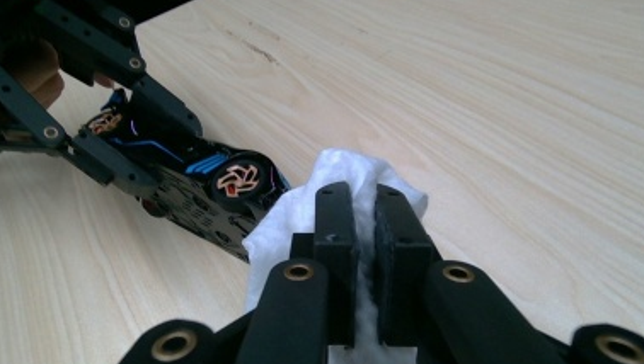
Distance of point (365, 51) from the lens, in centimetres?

That's 31.0 centimetres.

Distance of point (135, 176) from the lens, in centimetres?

That's 16.6 centimetres.

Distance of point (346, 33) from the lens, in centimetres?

That's 33.4 centimetres.

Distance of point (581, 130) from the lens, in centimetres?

That's 21.7 centimetres.

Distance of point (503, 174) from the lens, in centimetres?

That's 20.6 centimetres.

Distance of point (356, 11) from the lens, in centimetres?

That's 36.1 centimetres.

